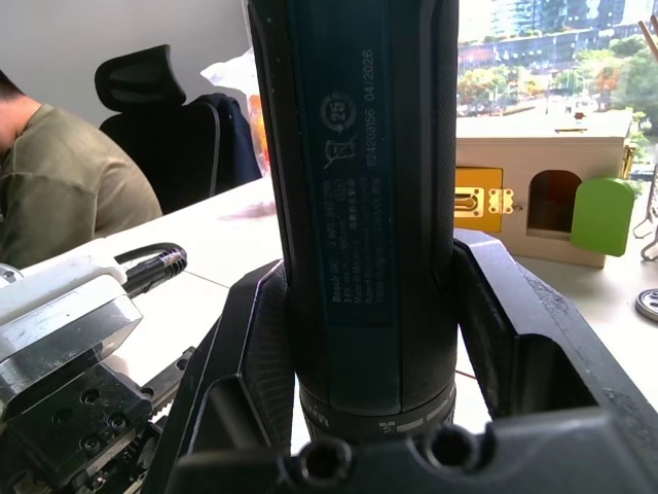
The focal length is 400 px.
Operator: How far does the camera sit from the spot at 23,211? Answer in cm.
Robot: The depth is 80 centimetres.
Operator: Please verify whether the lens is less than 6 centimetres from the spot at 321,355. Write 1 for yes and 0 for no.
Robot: 0
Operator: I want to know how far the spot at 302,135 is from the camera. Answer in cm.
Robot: Estimated at 6 centimetres.
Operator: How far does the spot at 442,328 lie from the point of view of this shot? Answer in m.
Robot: 0.08 metres from the camera.
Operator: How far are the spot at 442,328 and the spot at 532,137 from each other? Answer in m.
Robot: That's roughly 0.36 metres.
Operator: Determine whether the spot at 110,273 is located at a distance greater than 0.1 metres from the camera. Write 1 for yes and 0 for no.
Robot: 1
